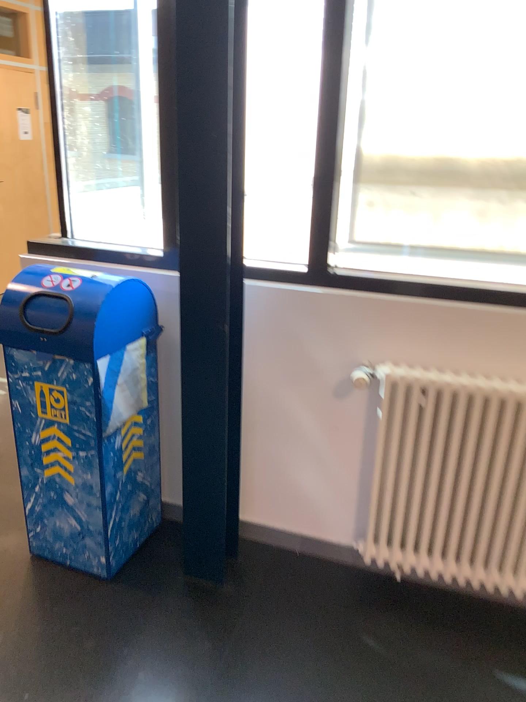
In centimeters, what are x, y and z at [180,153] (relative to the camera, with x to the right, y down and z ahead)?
(-23, -54, 166)

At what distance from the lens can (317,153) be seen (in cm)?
183

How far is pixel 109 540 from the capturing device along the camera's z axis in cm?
201

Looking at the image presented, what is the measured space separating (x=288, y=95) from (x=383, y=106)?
0.33 m

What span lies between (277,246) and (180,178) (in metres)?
0.44

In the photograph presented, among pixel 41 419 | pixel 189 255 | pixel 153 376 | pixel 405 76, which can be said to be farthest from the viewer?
pixel 153 376

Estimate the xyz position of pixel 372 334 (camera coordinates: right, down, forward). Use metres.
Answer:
(0.37, -0.03, 1.92)

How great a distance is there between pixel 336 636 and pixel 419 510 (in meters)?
0.50

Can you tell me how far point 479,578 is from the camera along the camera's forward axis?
6.33 ft

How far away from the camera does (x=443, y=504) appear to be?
195 cm

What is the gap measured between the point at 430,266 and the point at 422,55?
2.16 feet

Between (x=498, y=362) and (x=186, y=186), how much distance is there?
3.56ft

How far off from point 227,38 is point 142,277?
33.0 inches

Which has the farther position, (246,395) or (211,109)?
(246,395)

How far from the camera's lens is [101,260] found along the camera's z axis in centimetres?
221

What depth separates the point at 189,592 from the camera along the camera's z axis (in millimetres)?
2078

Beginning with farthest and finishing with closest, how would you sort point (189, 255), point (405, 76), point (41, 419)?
1. point (41, 419)
2. point (405, 76)
3. point (189, 255)

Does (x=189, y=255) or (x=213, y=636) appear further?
(x=213, y=636)

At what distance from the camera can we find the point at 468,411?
182 centimetres

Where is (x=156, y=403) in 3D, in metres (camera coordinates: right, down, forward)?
(-0.39, 0.22, 2.17)

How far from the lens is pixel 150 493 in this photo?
230cm

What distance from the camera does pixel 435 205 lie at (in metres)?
1.93
